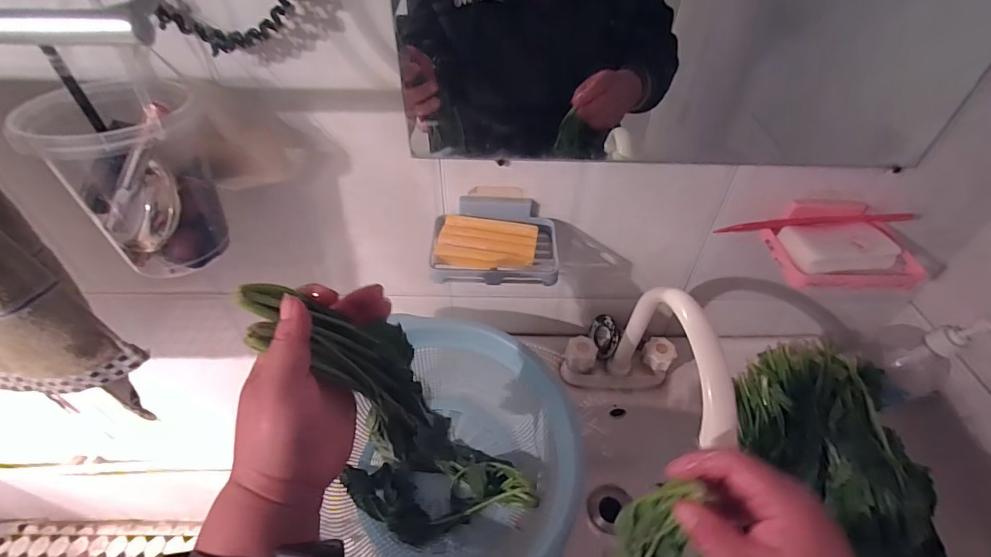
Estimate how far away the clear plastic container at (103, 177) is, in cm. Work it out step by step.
Opposite edges: (96, 81), (156, 278)
Actual size ≈ 18.1 cm
Size in pixels = √((156 - 96)² + (278 - 81)²) = 206 px
Focal length ≈ 450 px
Distance from the camera = focal length · actual size / size in pixels = 450 · 18.1 / 206 = 39.5 cm
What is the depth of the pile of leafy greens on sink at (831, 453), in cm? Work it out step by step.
Opposite edges: (745, 370), (947, 556)
Actual size ≈ 31.6 cm
Size in pixels = √((947 - 745)² + (556 - 370)²) = 275 px
Distance from the camera = focal length · actual size / size in pixels = 450 · 31.6 / 275 = 51.7 cm
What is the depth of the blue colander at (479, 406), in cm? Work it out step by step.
Opposite edges: (323, 497), (583, 497)
Actual size ≈ 27.4 cm
Size in pixels = 583 - 323 = 260 px
Distance from the camera = focal length · actual size / size in pixels = 450 · 27.4 / 260 = 47.4 cm
